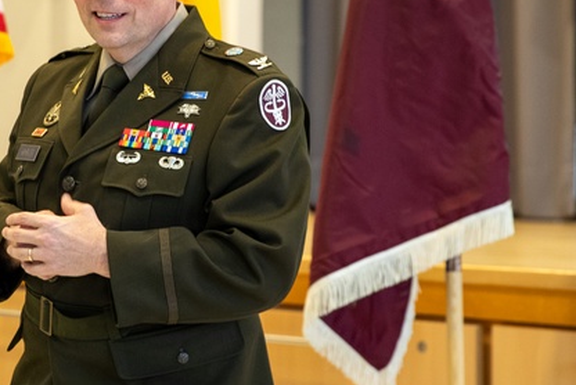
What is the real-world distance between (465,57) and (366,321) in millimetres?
493

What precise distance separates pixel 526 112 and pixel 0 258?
3.95 metres

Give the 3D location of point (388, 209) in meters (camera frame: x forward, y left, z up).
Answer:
(2.34, -0.16, -0.03)

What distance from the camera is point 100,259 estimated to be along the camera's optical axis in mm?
1617

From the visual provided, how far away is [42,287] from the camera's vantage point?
1.77 metres

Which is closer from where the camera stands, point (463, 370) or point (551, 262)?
point (463, 370)

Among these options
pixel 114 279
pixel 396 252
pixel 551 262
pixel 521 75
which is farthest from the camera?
pixel 521 75

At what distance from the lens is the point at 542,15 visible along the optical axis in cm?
549

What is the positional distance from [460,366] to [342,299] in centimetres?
24

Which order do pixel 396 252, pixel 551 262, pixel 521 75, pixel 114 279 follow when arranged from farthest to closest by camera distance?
pixel 521 75
pixel 551 262
pixel 396 252
pixel 114 279

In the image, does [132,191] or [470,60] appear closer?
[132,191]

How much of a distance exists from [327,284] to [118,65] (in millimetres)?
651

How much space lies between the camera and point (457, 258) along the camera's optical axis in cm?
240

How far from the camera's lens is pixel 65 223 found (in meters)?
1.61

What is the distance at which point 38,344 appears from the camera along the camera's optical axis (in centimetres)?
185

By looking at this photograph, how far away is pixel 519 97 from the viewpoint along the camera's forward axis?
5.51 m

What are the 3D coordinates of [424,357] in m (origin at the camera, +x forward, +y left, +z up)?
(2.68, -0.25, -0.31)

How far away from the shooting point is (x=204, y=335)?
174 cm

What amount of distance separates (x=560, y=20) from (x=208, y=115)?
3.96m

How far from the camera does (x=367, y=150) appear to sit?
2333mm

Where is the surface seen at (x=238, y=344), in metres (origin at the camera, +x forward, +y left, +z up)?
(1.78, 0.06, -0.19)

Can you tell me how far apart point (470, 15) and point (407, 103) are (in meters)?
0.18
